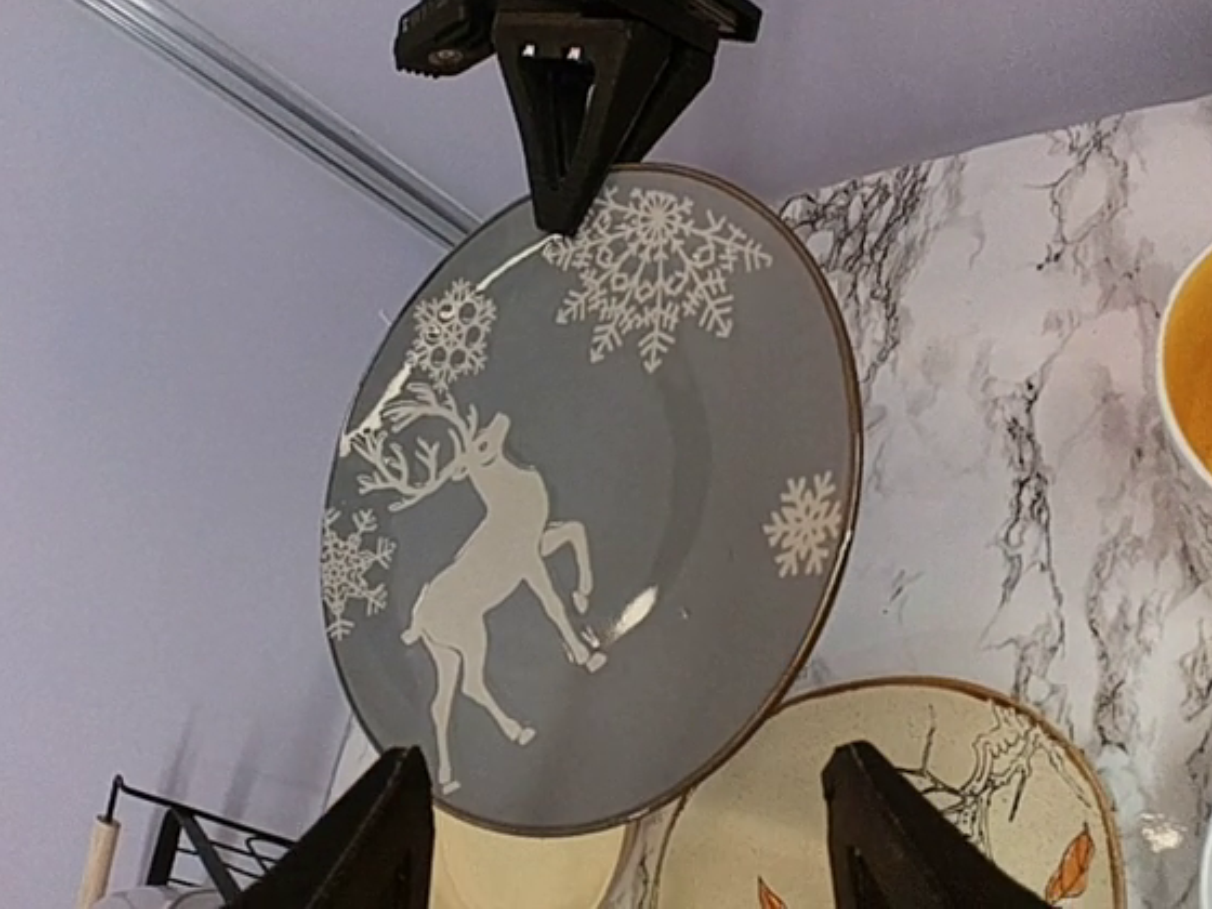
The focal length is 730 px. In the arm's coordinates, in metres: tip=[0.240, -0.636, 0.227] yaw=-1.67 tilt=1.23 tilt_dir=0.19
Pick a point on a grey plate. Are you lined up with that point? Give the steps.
Grey plate: at (596, 477)
Going straight down, the gripper lands at: (995, 825)
Error right in the image ≈ -0.050 m
Error up in the image ≈ 0.102 m
Image right, in the arm's axes = (cos(yaw), sin(yaw)) = (cos(-1.67), sin(-1.67)) = (-0.099, -0.995)
Image up, in the arm's axes = (-sin(yaw), cos(yaw)) = (0.995, -0.099)
Move = error right * image right + error up * image up = -0.050 * (-0.099, -0.995) + 0.102 * (0.995, -0.099) = (0.106, 0.040) m
Target = tip + move = (0.240, -0.636) + (0.106, 0.040) = (0.346, -0.596) m
Distance to move = sqrt(0.106^2 + 0.040^2) = 0.113 m
Lined up (within 0.02 m)? 0.113 >= 0.02, so no
